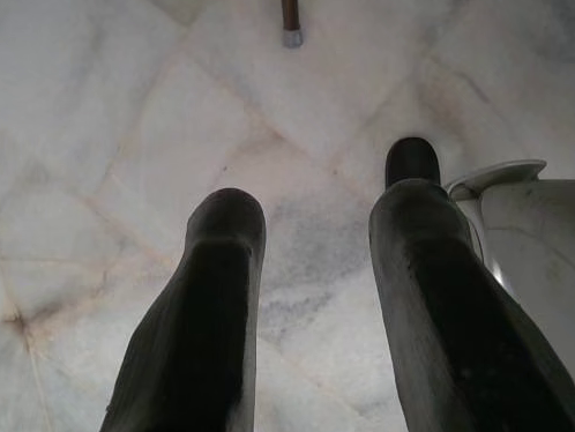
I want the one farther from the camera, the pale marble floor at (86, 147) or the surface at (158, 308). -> That would be the pale marble floor at (86, 147).
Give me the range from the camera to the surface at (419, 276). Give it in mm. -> 69 mm.
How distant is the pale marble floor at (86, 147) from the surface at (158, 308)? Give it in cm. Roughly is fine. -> It's about 61 cm.
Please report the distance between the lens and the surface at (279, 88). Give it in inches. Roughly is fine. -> The depth is 23 in.
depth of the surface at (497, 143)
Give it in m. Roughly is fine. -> Depth: 0.57 m.
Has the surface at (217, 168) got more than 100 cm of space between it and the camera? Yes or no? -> No.
